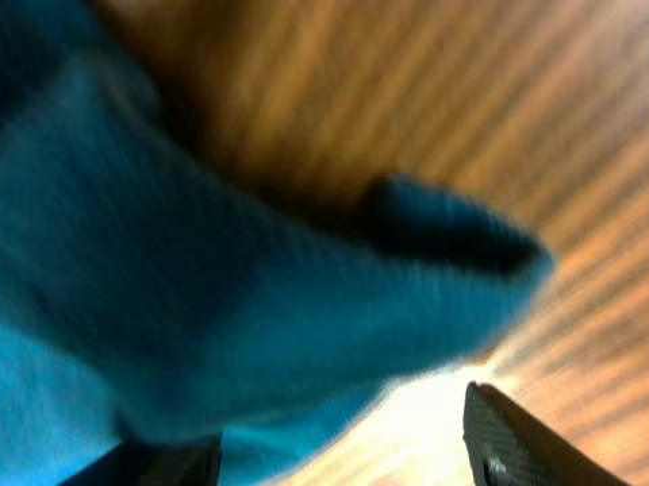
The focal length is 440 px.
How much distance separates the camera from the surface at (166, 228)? 80 mm.
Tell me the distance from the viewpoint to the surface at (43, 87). 71 mm.
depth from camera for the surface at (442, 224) 76 mm.
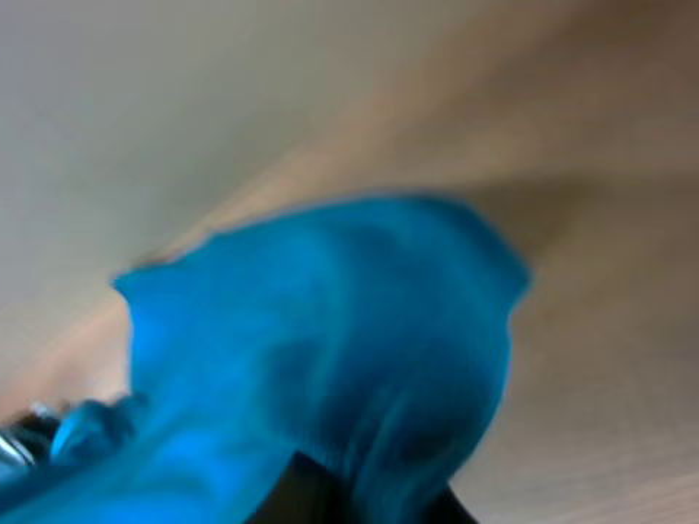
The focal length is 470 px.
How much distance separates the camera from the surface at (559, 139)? 458 mm.
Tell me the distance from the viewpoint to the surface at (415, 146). 544 mm.
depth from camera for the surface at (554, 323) 430 mm.
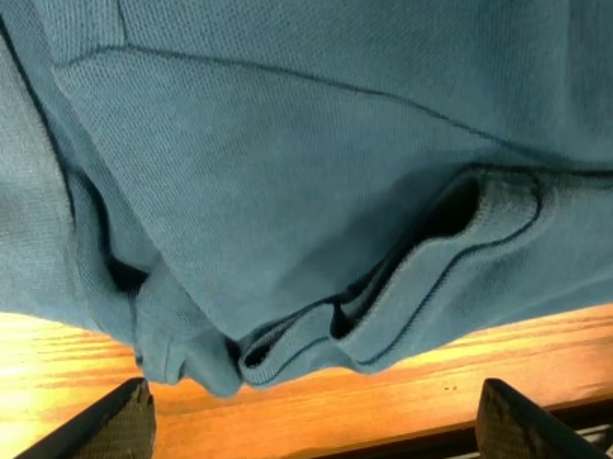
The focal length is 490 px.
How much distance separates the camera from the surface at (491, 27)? 130 mm.
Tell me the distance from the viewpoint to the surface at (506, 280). 185 mm.
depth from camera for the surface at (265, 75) 126 mm.
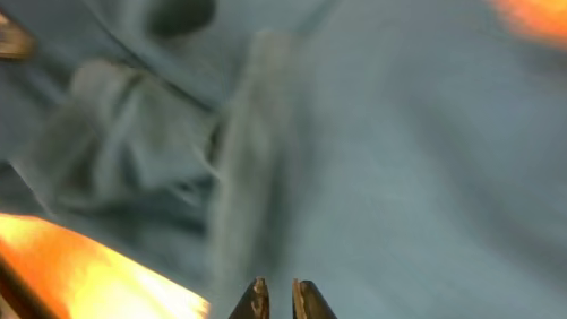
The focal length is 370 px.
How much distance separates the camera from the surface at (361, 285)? 200 mm.
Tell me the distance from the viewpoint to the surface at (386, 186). 195 mm.
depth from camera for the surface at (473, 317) 173 mm.
